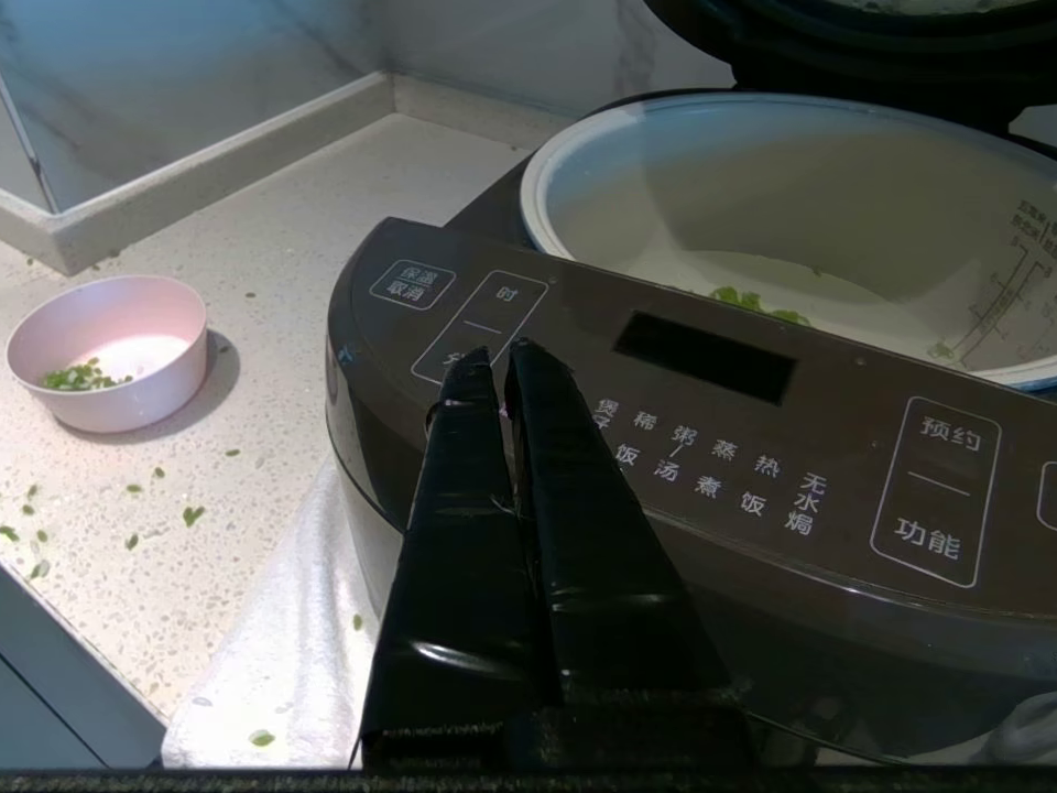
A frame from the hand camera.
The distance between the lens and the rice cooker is 41 cm.
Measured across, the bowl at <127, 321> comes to 12 cm.
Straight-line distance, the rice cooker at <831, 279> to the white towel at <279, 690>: 37 cm.
